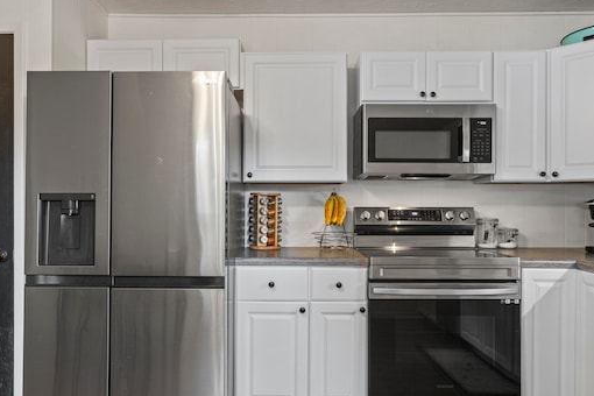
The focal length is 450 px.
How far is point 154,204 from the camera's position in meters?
2.01

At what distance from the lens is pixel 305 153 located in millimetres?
2696

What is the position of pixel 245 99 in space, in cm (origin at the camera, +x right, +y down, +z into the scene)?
(-31, -58, 268)

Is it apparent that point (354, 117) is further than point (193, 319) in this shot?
Yes

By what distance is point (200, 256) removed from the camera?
202 cm

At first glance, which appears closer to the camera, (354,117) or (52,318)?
(52,318)

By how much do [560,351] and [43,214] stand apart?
262 cm

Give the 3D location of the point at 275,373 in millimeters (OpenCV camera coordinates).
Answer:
(-114, 917, 2339)

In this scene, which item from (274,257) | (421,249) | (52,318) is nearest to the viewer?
(52,318)

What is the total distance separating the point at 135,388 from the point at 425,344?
142 centimetres

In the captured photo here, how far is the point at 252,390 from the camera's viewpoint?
2342 millimetres

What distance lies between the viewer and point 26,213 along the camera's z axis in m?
2.00

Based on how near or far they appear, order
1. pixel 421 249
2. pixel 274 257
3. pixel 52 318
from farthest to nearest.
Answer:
pixel 421 249 → pixel 274 257 → pixel 52 318

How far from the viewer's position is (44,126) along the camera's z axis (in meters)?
2.01

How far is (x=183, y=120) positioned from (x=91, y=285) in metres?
0.85

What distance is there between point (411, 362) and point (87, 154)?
1867 mm

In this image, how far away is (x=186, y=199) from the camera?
6.60 ft

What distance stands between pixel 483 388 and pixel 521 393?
0.20 m

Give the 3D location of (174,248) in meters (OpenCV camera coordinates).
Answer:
(-0.55, 0.23, 2.01)

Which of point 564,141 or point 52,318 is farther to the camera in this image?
point 564,141

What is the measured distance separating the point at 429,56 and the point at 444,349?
5.38 feet

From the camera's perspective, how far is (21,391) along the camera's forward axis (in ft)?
7.45

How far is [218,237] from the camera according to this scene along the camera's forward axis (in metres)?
2.02
